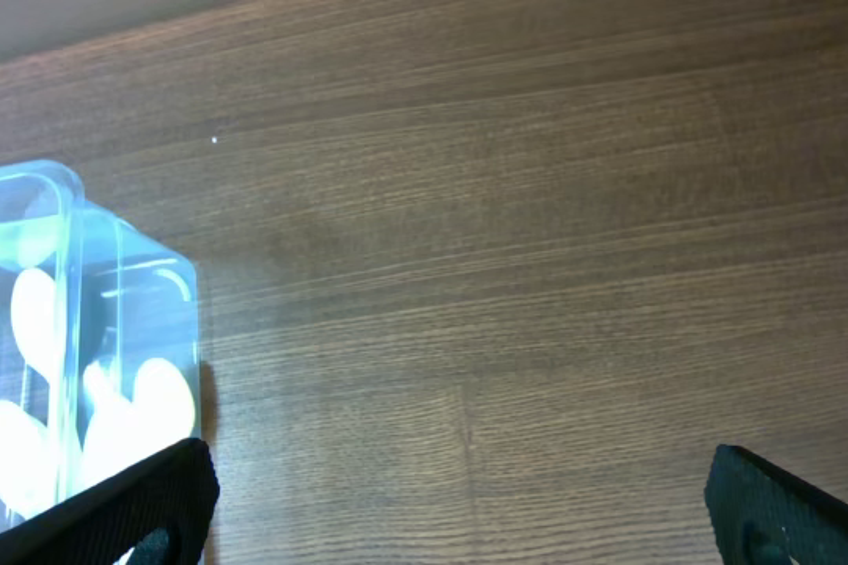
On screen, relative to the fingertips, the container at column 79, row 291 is higher.
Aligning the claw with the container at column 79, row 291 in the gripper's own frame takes 8.8 inches left and 2.2 inches down.
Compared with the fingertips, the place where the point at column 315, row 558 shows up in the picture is lower.
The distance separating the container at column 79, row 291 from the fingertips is 11.7 inches.
